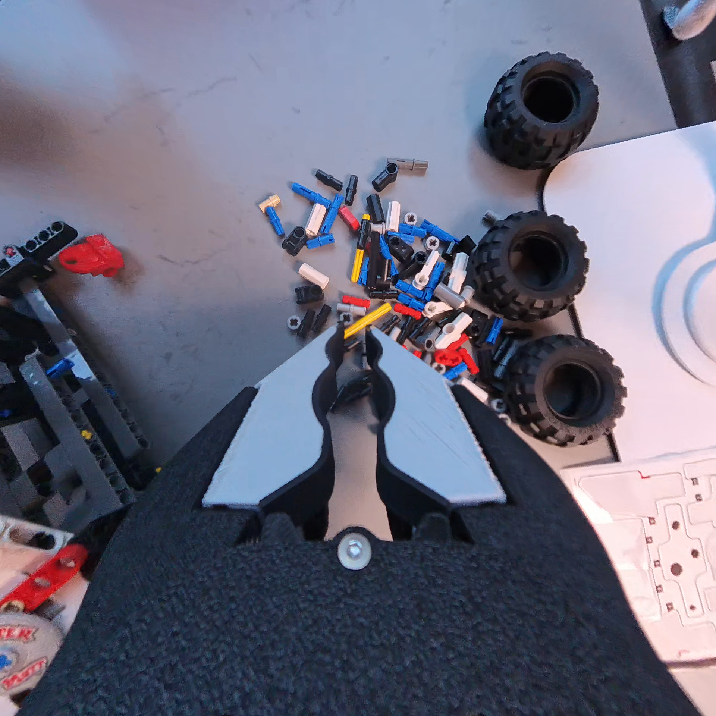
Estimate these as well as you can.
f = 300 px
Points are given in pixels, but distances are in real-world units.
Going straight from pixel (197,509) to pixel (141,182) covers 196 mm.
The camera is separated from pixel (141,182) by 173 mm.
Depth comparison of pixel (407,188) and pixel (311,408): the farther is pixel (407,188).
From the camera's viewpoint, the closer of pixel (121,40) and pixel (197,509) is pixel (197,509).
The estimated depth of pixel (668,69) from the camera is 184 mm.
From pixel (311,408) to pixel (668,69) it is 297 mm.
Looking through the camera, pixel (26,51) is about 177 mm away.
